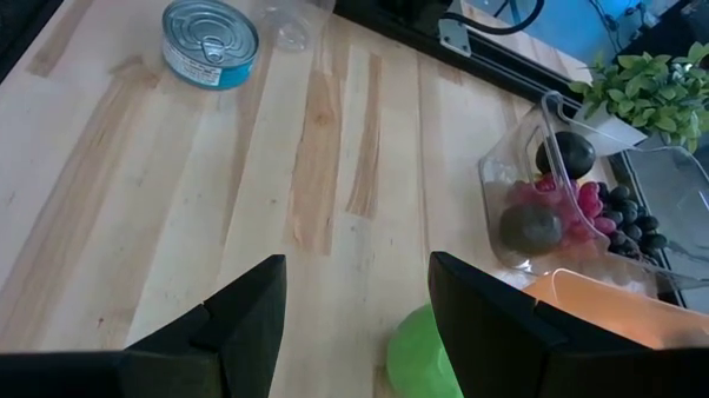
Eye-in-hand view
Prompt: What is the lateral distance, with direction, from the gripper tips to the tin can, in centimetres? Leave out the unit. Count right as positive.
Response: -11.8

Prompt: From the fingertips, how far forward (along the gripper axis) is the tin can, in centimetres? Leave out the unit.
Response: 27.3

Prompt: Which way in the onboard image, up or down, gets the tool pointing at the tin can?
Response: up

